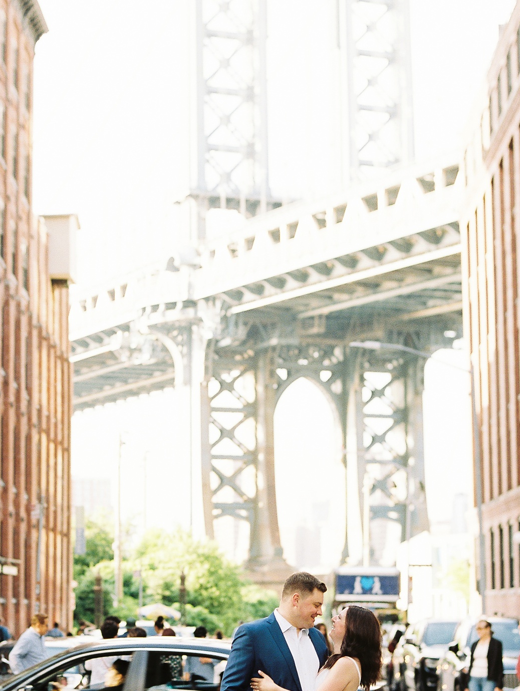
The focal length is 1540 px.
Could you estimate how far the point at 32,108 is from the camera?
56.7 metres

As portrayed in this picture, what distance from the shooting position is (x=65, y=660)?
1215 centimetres

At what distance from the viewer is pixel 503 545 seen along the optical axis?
186 ft

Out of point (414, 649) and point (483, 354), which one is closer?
point (414, 649)

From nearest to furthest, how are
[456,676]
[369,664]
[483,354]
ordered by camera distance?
[369,664] < [456,676] < [483,354]

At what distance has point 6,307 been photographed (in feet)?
162

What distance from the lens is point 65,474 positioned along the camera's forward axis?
210ft

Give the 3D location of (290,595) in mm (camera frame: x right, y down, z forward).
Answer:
(143, 1159, 7077)

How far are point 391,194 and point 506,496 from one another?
26026 millimetres

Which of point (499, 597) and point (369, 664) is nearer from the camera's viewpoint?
point (369, 664)

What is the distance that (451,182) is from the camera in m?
73.9

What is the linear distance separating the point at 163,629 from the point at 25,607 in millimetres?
31861

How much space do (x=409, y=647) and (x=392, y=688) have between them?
8045mm

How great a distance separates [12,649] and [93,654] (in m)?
8.10

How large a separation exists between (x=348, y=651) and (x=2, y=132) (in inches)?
1728

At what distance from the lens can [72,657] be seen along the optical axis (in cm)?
1214

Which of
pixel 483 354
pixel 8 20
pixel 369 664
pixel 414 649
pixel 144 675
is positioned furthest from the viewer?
pixel 483 354

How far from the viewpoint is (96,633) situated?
32.9 m

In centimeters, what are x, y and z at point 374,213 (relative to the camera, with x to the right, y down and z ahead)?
(542, -622, 7363)

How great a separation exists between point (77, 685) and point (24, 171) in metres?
43.3

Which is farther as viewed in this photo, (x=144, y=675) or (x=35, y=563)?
(x=35, y=563)

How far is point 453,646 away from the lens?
22.3 metres

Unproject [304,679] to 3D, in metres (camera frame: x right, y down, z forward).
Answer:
(0.21, 1.56, 7.16)
